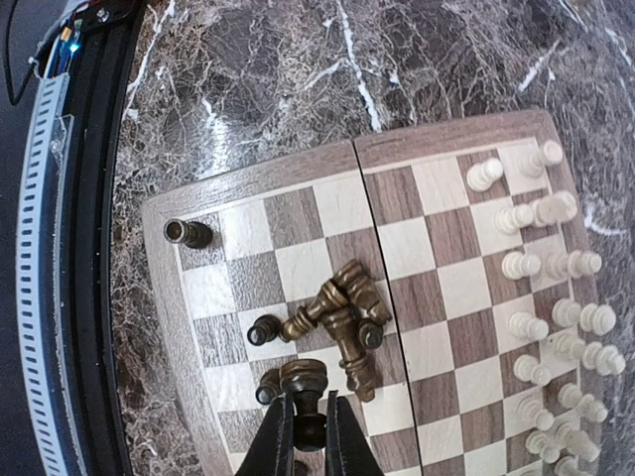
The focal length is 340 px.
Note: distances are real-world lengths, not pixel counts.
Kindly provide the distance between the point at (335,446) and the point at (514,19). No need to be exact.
33 centimetres
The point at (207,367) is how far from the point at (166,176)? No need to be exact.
14 centimetres
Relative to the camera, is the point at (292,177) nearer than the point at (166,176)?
yes
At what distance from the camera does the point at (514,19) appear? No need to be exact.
21 centimetres
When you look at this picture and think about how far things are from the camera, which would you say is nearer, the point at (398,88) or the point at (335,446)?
the point at (335,446)
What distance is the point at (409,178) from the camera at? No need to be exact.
19 centimetres
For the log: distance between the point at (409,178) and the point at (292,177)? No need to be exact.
7 centimetres
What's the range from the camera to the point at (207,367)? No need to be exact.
19 centimetres
